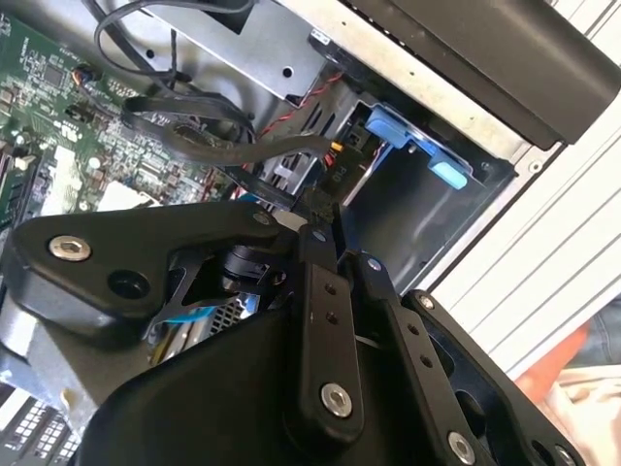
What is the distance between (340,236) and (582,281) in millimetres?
364

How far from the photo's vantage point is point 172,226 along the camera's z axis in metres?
0.090

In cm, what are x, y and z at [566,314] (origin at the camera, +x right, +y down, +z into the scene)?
(27.2, 8.6, 40.3)

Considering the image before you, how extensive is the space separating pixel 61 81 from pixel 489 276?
0.397 meters

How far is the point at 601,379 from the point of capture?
59.6cm

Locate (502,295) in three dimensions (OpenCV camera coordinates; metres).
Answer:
(0.195, 0.064, 0.388)

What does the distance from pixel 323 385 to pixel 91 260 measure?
48 mm

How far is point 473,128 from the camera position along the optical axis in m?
0.137

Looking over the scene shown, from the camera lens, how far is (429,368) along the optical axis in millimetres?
81

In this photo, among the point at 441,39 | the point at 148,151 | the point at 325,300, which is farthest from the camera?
the point at 148,151

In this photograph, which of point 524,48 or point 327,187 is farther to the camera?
point 327,187

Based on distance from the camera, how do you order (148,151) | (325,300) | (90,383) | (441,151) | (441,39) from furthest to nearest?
(148,151) > (441,151) > (441,39) > (325,300) > (90,383)

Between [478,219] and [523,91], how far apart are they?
0.171 feet

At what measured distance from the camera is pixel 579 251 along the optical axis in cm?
36.5

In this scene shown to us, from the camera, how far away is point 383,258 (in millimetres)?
220

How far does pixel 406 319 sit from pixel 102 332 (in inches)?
2.65

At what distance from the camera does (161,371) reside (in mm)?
63

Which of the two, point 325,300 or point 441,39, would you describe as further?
point 441,39

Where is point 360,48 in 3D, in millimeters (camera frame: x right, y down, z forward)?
(17, -60, 125)

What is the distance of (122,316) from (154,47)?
259 millimetres

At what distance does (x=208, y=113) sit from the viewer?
26.5cm

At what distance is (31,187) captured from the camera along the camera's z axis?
0.300m

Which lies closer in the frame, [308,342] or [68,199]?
[308,342]
